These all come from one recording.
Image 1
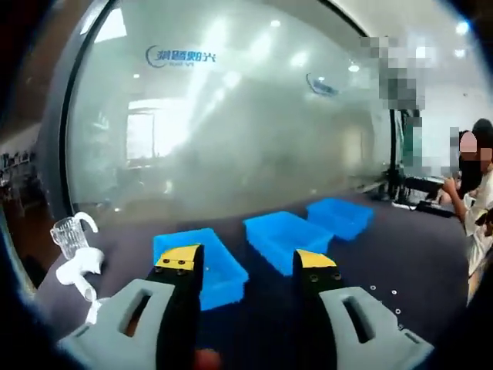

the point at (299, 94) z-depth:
0.60 m
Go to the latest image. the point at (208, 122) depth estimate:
0.46 m
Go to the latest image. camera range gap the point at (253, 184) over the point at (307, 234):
0.25 m
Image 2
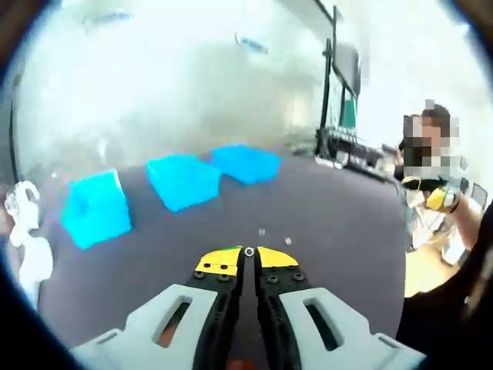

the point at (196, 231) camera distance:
0.23 m
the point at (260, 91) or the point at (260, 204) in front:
the point at (260, 204)
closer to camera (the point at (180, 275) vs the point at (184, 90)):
the point at (180, 275)
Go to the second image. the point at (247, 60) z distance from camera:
0.62 m
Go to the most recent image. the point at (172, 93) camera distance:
0.46 m
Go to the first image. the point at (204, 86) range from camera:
0.43 m
